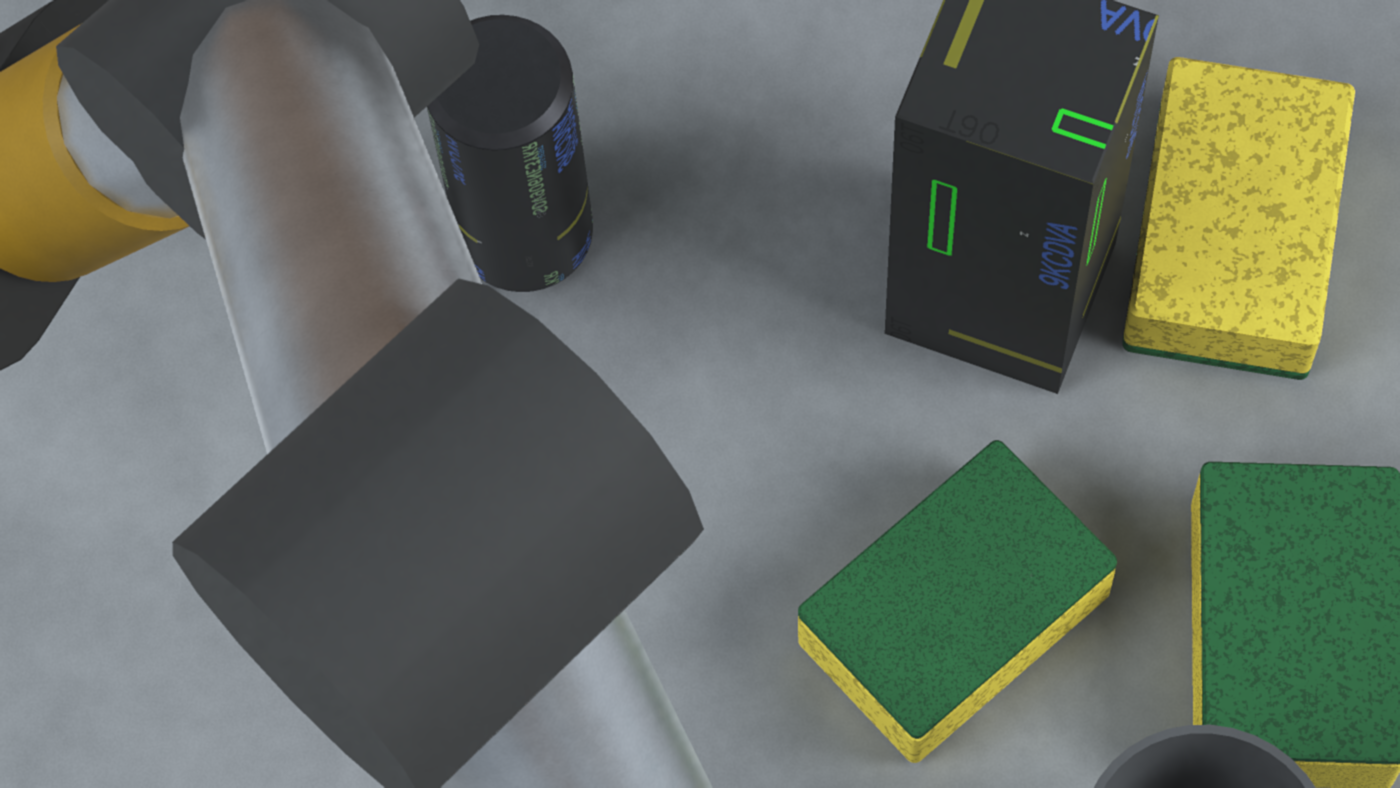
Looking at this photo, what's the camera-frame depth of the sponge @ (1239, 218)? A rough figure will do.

4ft.

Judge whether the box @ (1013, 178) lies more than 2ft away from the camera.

Yes.

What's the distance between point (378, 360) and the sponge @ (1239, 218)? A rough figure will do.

Approximately 2ft.

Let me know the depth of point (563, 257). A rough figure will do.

4ft, roughly.

